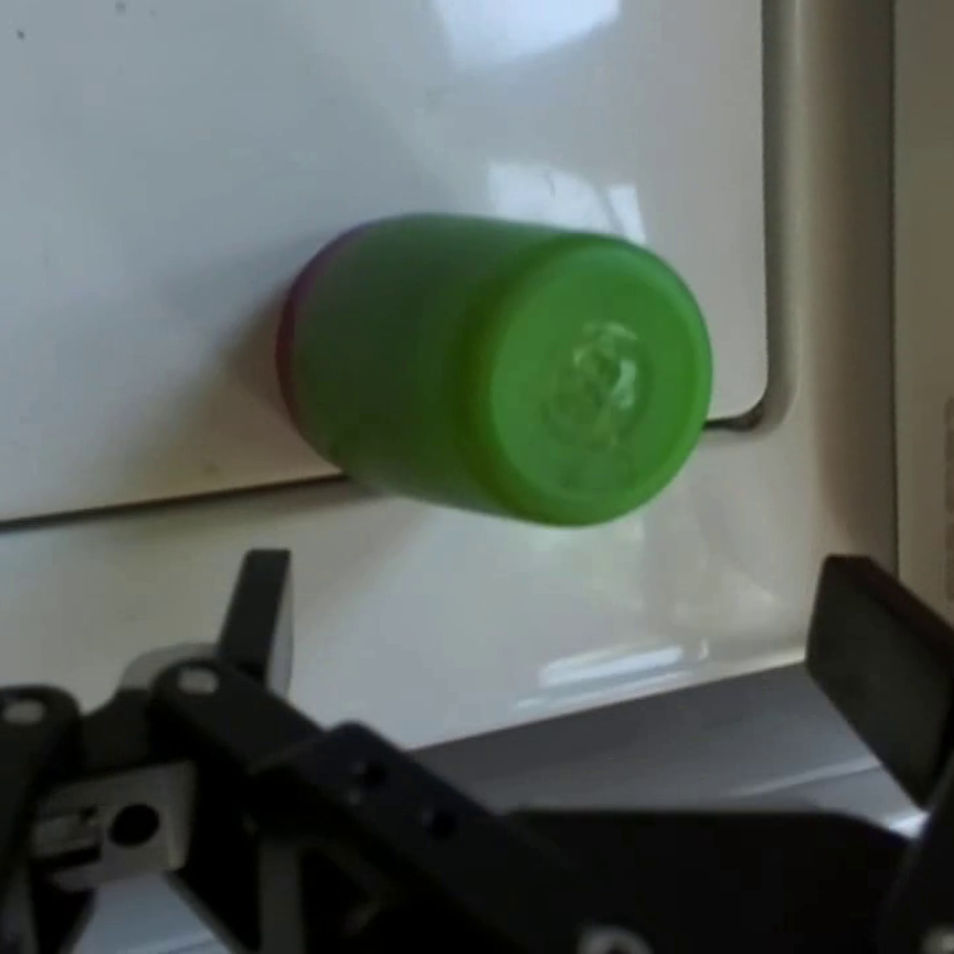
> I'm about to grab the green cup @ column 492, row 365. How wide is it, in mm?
Approximately 58 mm.
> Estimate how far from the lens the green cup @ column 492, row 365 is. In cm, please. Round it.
Approximately 17 cm.
